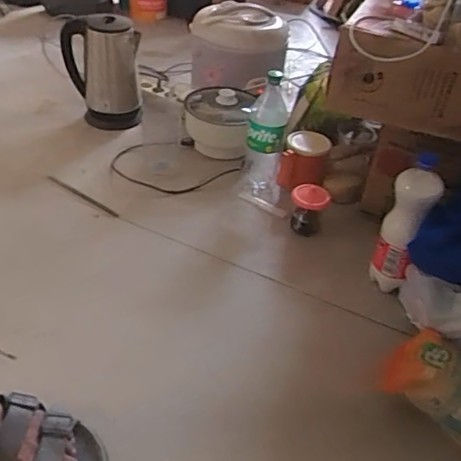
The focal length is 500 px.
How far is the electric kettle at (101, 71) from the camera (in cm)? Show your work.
Endpoints: (104, 13), (104, 130)
Physical size ≈ 30.3 cm
Apparent size = 130 − 13 = 117 px
Depth = focal length × physical size ÷ apparent size = 500 × 30.3 ÷ 117 = 129.5 cm
